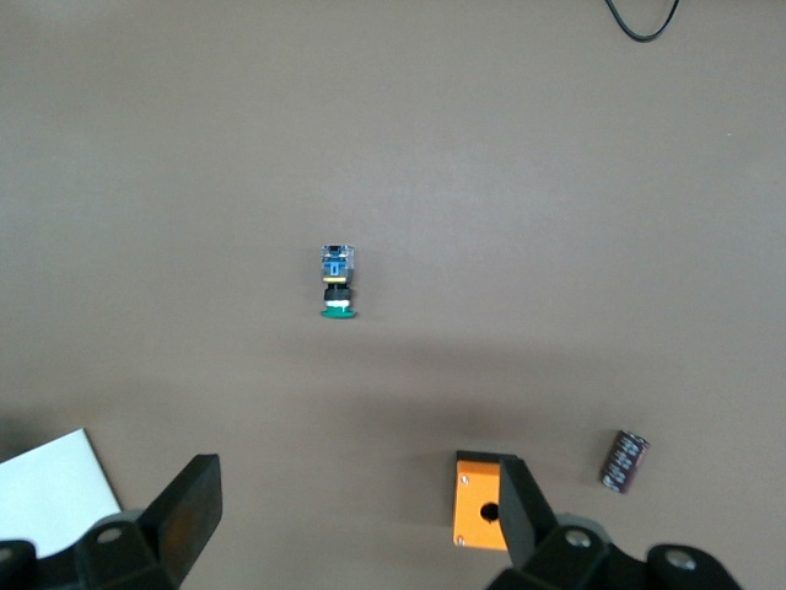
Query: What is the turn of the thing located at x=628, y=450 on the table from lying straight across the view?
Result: 64°
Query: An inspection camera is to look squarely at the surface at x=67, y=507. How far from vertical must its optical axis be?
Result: 86°
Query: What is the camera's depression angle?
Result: 84°
